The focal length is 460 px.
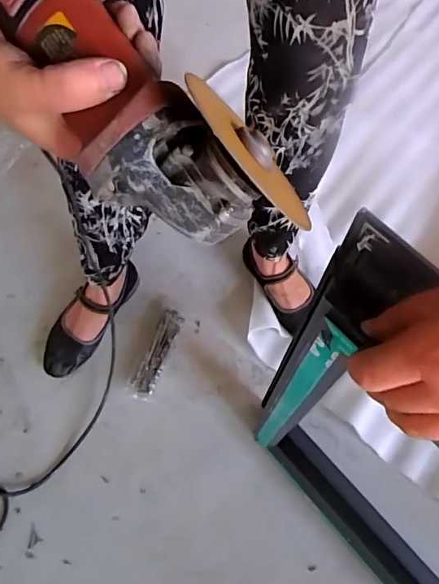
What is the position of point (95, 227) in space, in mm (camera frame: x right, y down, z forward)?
(-193, -100, 715)

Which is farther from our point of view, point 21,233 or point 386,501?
point 21,233

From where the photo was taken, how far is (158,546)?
0.743m

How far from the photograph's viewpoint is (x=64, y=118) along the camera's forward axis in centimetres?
26.9

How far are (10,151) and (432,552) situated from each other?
3.838 ft

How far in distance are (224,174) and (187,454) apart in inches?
25.99

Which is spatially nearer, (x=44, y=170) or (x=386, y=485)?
(x=386, y=485)

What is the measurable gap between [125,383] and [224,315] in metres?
0.236

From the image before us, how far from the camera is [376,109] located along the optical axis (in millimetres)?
1180

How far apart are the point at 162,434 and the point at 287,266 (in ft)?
1.261

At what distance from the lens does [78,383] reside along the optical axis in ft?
2.772

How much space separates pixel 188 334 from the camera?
902mm

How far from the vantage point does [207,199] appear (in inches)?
9.45

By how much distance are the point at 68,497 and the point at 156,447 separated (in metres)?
0.159

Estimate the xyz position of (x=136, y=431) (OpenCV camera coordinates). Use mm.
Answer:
(-146, 245, 808)

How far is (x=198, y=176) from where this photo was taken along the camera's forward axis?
9.52 inches

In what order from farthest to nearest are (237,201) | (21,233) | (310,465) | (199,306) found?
(21,233) → (199,306) → (310,465) → (237,201)

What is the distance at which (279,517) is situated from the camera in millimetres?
758

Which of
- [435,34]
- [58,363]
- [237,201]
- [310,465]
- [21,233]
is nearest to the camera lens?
[237,201]

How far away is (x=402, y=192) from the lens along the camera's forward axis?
3.395 ft

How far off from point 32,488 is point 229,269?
53.8cm

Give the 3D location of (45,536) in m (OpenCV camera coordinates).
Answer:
(-0.277, 0.389, 0.734)

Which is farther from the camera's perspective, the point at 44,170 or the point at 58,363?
the point at 44,170
